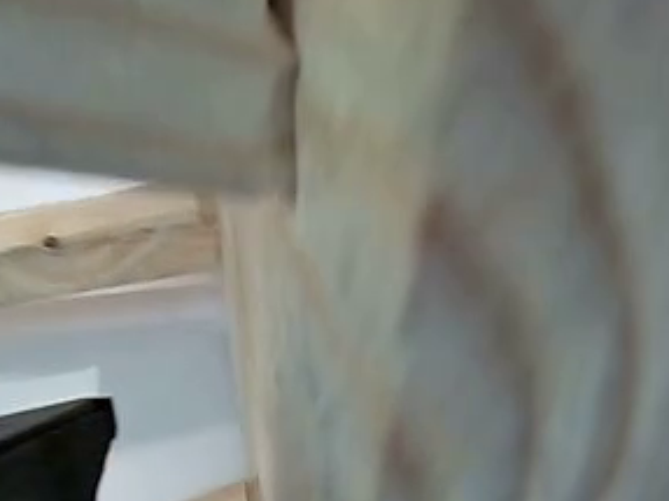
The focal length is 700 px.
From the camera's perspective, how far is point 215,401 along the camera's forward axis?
191mm

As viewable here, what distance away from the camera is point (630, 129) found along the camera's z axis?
0.143 feet

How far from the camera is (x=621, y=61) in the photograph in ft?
0.139

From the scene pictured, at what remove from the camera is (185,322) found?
230mm

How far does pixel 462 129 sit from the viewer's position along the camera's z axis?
0.044 metres

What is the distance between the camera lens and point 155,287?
0.854 ft

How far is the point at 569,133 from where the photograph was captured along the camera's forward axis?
4.4cm
